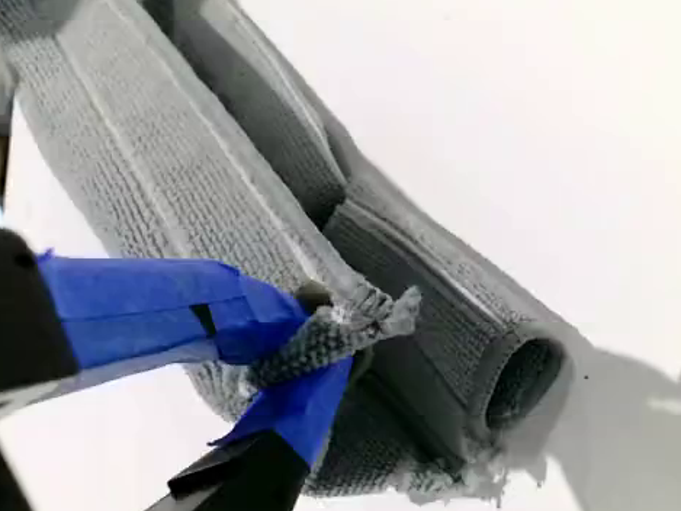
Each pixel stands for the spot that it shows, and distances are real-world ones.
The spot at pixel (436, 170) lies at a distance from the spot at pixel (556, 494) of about 10.1 cm.
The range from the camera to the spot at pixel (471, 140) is 19.2 cm.
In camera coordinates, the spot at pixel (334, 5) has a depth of 24.2 cm.
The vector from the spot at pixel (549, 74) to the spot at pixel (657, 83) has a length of 3.0 cm.
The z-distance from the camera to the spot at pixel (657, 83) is 14.8 cm.
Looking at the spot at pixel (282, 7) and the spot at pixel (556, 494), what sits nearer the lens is the spot at pixel (556, 494).
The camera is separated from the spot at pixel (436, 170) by 20.4 cm.
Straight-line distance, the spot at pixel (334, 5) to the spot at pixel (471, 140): 8.6 cm.
